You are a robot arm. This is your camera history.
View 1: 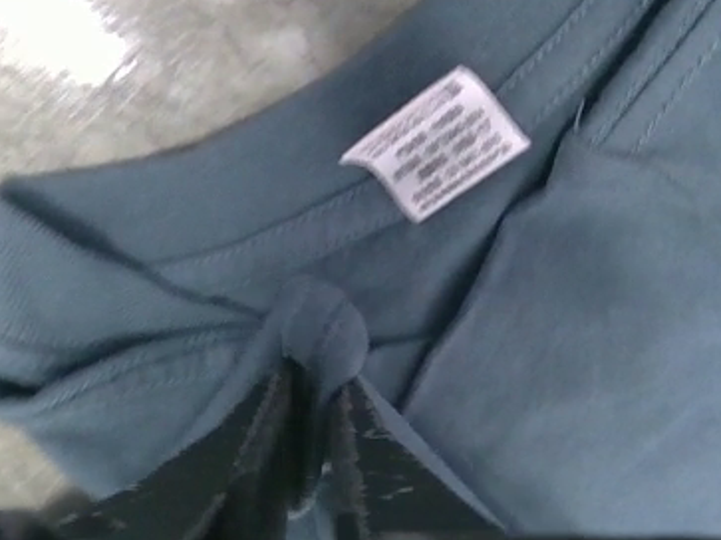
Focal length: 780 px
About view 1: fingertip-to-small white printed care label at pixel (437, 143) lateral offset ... 2.3cm right
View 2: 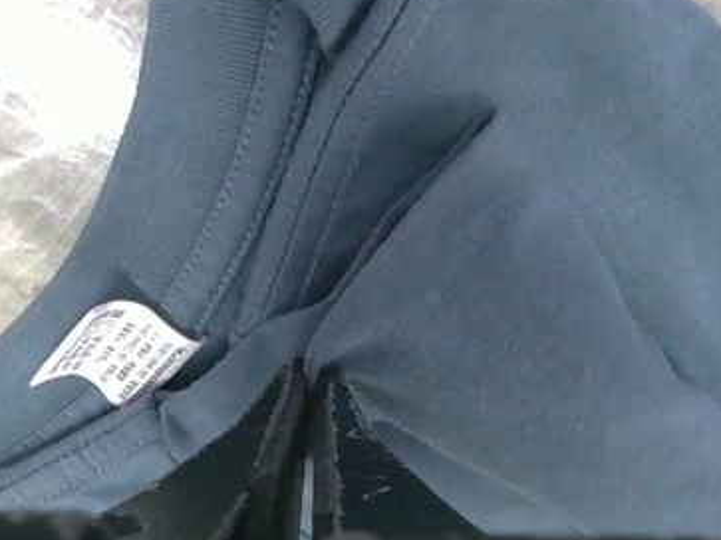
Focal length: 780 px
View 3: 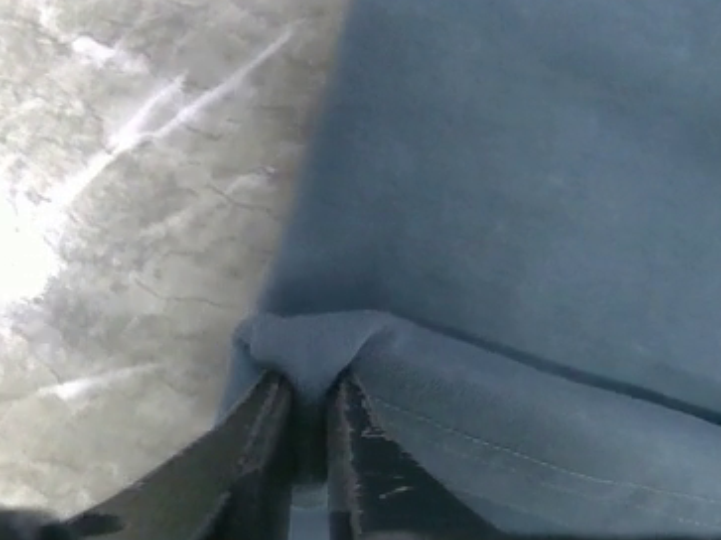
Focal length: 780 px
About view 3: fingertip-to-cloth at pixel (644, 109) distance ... 8.6cm
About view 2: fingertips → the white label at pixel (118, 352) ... 4.5cm
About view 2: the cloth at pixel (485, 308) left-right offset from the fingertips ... 3.3cm right
